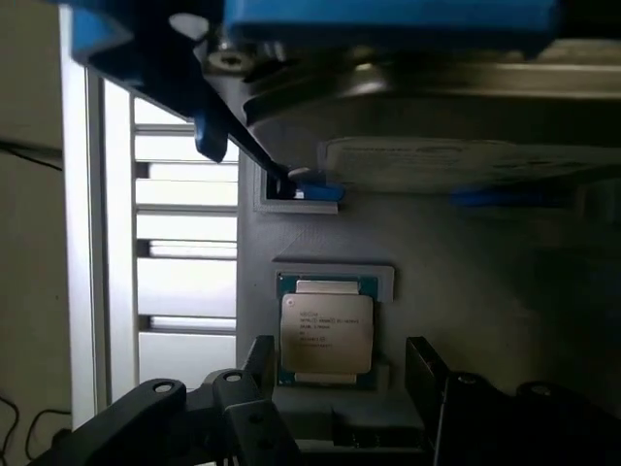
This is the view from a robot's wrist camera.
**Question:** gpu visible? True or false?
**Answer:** False.

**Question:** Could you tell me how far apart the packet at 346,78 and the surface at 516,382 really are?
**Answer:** I don't see a packet.

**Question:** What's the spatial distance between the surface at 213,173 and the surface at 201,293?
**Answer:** 2.4 inches.

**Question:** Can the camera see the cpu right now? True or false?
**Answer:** True.

